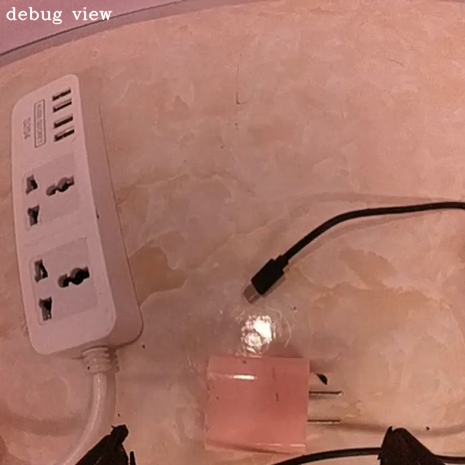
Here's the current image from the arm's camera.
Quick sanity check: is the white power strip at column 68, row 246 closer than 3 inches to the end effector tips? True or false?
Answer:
false
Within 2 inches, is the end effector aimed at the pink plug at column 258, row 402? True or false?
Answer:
true
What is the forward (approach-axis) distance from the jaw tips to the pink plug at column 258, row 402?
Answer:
1.8 inches
